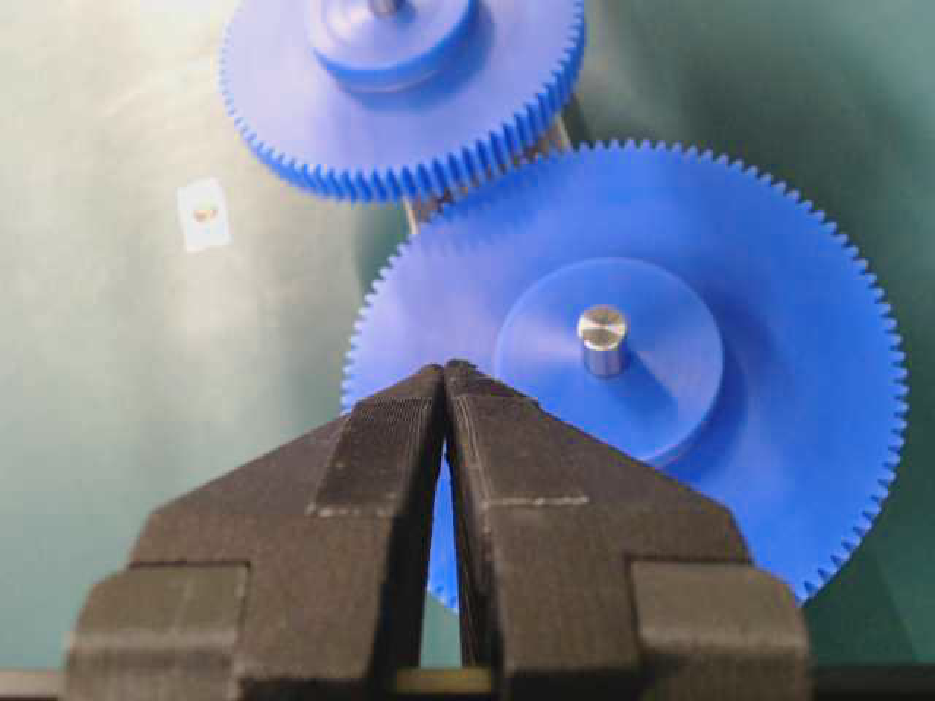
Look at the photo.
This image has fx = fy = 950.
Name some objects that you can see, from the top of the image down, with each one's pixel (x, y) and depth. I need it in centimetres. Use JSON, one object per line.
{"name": "blue plastic gear", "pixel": [341, 100], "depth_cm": 27.9}
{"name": "metal bar", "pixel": [555, 139], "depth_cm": 32.2}
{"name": "metal shaft", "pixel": [602, 329], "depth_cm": 22.8}
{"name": "blue plastic gear", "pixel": [801, 438], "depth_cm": 23.7}

